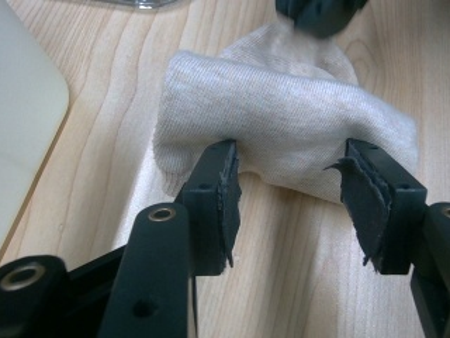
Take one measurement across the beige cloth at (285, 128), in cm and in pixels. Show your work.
True size ≈ 5.8 cm
Edge pixels: (283, 186), (291, 26)
Apparent size = sqrt((291 - 283)^2 + (186 - 26)^2) = 160 px
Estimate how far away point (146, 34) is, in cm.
16.8
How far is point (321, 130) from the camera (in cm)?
8.7
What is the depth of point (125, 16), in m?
0.173
